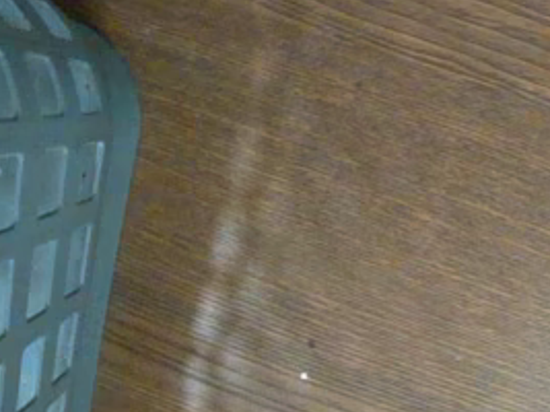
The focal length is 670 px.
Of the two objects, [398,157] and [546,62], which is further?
[398,157]

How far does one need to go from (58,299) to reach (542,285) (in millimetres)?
180

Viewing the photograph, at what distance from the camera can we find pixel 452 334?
0.867 ft

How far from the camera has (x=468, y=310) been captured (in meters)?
0.26

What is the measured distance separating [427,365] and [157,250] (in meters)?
0.13

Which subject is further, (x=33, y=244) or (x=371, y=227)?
(x=371, y=227)

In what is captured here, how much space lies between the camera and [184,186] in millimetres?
295

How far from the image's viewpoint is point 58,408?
0.28 metres

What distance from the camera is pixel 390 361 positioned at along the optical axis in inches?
10.85

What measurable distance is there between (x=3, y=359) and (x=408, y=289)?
0.480 feet

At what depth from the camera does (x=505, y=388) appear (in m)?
0.26

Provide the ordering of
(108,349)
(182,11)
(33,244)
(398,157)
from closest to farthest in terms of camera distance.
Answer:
(33,244)
(398,157)
(182,11)
(108,349)

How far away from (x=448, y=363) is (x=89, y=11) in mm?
205

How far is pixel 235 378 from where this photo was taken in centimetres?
30.3

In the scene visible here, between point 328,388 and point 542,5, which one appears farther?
point 328,388

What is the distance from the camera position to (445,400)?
0.885ft

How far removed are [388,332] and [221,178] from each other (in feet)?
0.31

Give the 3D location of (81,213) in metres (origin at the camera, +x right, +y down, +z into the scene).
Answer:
(-0.067, 0.003, 0.254)

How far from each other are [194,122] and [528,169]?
13.6cm

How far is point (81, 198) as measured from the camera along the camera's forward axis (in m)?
0.25

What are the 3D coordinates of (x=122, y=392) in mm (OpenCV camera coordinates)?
(-71, 88, 326)

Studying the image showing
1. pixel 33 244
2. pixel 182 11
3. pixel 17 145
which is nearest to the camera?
pixel 17 145

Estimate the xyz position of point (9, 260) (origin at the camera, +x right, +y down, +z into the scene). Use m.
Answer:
(-0.078, 0.017, 0.215)
